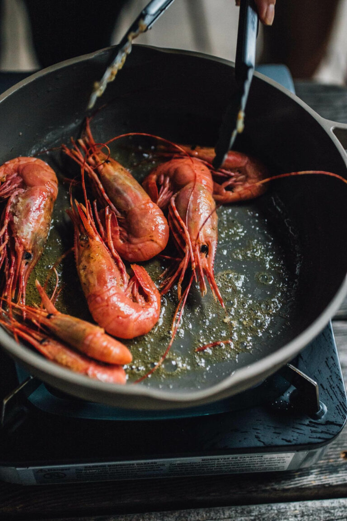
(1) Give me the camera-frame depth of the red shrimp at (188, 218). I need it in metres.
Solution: 0.571 meters.
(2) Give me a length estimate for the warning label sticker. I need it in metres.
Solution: 0.184 meters.
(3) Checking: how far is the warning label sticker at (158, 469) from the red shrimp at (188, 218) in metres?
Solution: 0.189 meters.
